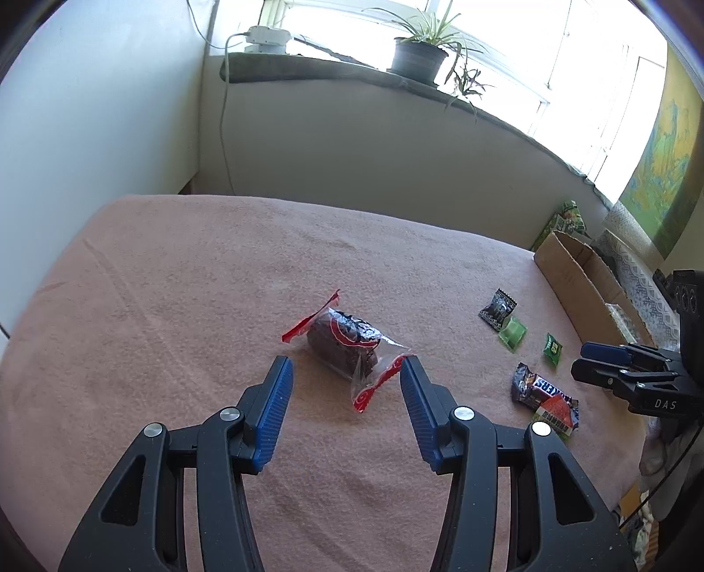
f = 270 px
Give me the range from the camera to the pink blanket at [175, 286]. (in inches) Use a full sentence. From the lens, the pink blanket at [175, 286] is about 7.4 in away.
What's the z-distance of the red-ended cake packet at [347, 348] from the camera in inches? Use a full sentence. The camera sees the red-ended cake packet at [347, 348] at a depth of 6.2 in.
Depth of the surface at [246, 239] from the viewer in inches? Answer in a sentence. The distance from the camera to the surface at [246, 239] comes out to 9.6 in.
Depth to the surface at [292, 296], please. (in inches) Tell me briefly. The camera depth at the surface at [292, 296] is 8.3 in.
How far from the camera would you say the surface at [327, 180] is in inches? Use a full sentence. From the lens, the surface at [327, 180] is about 26.2 in away.
Report the depth value at the surface at [469, 105]. (in inches) Use a full sentence. The z-distance from the camera to the surface at [469, 105] is 20.6 in.
In terms of distance from the camera, by what margin does the surface at [259, 94] exceed the surface at [310, 278] in inches? Use a full sentence. Compared with the surface at [310, 278], the surface at [259, 94] is farther from the lens by 9.8 in.
